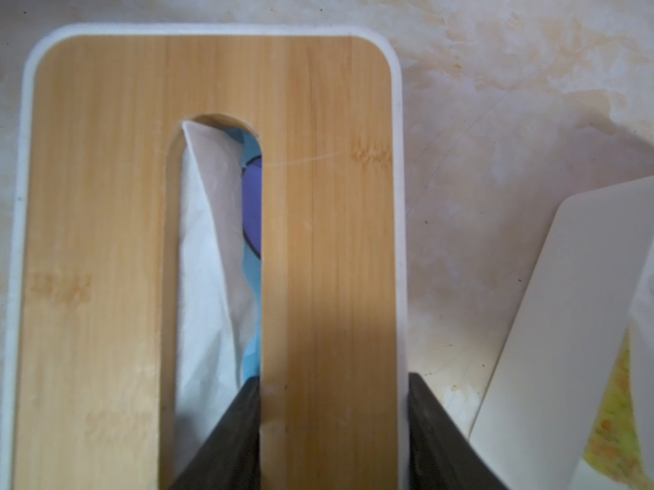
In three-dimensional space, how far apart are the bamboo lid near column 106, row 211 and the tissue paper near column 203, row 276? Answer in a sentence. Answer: The estimated distance from the tissue paper near column 203, row 276 to the bamboo lid near column 106, row 211 is 35 millimetres.
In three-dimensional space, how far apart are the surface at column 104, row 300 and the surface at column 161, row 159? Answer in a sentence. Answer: The estimated distance from the surface at column 161, row 159 to the surface at column 104, row 300 is 45 millimetres.
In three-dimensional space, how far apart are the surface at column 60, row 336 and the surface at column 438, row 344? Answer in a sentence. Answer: The estimated distance from the surface at column 438, row 344 to the surface at column 60, row 336 is 175 millimetres.
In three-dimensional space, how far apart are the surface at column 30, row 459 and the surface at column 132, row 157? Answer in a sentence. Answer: The estimated distance from the surface at column 132, row 157 to the surface at column 30, row 459 is 91 millimetres.
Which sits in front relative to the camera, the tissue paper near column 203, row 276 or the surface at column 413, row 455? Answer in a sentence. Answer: In the comparison between the tissue paper near column 203, row 276 and the surface at column 413, row 455, the closer to the camera is the surface at column 413, row 455.
